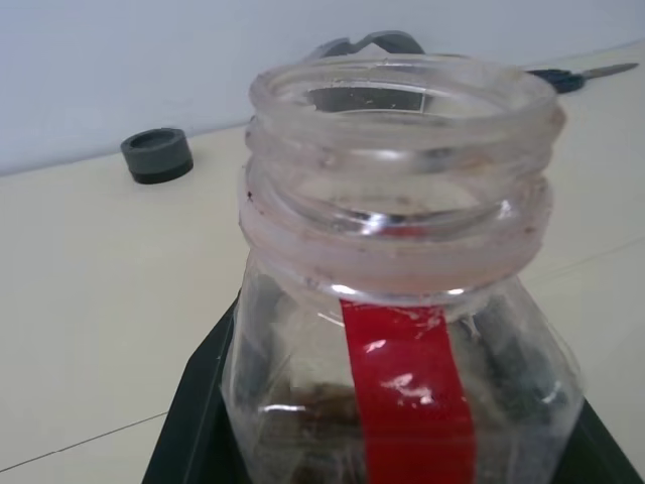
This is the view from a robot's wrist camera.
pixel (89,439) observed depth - 7.4 in
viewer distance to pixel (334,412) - 2.5 in
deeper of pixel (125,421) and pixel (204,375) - Pixel (125,421)
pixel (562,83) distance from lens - 18.9 in
